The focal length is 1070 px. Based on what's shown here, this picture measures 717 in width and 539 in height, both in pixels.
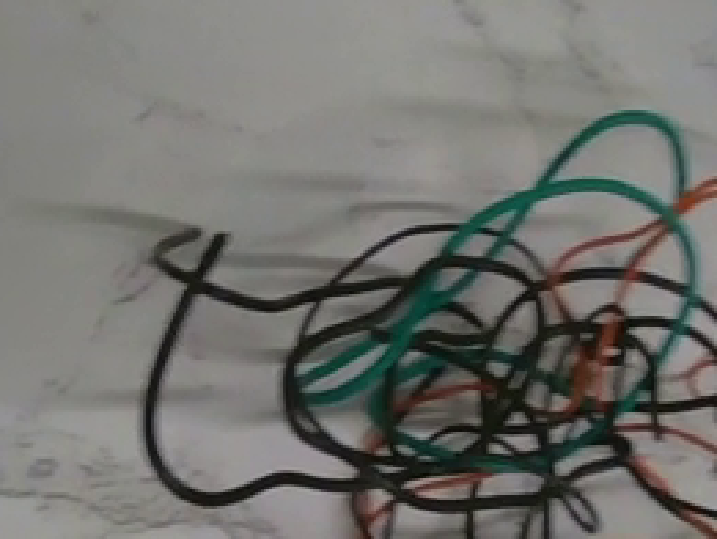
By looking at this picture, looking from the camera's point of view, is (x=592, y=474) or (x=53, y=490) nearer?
(x=53, y=490)

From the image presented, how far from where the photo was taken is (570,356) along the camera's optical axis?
10.80 inches

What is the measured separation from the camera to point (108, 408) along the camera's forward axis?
22.2 cm

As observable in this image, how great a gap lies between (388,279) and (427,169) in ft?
0.11

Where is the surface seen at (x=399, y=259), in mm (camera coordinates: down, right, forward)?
(-2, 10, 264)

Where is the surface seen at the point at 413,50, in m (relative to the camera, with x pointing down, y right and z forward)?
(-0.054, 0.014, 0.278)

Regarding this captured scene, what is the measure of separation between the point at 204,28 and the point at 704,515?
18.7cm

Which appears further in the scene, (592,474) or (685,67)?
(685,67)

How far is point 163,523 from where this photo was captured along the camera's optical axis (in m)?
0.22

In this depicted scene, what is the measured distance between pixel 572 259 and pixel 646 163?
0.04 metres

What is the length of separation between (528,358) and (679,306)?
63 mm

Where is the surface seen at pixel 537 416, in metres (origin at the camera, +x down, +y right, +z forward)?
(0.037, 0.045, 0.266)

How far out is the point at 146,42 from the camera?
0.796 ft

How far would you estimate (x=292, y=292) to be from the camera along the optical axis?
0.812ft

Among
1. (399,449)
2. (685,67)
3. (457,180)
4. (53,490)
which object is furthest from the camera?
(685,67)

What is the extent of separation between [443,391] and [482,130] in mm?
70

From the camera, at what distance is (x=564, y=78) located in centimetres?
30.1

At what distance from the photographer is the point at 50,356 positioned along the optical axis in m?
0.22

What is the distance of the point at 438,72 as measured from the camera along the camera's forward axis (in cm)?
28.0

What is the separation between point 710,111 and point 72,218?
0.20 m

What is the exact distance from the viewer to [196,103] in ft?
0.81

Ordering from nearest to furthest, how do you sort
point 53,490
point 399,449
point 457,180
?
1. point 53,490
2. point 399,449
3. point 457,180
